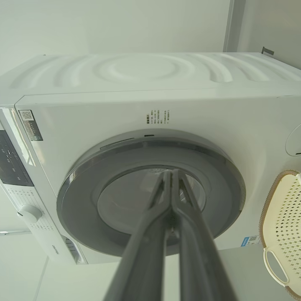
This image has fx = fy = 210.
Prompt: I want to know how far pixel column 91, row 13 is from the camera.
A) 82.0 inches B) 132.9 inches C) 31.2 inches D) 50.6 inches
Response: C) 31.2 inches

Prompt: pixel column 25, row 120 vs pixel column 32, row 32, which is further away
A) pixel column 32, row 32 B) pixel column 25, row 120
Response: A) pixel column 32, row 32

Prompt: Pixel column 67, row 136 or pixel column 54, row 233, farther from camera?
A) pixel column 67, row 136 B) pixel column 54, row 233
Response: B) pixel column 54, row 233

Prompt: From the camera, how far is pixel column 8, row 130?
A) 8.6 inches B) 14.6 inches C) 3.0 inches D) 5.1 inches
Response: B) 14.6 inches

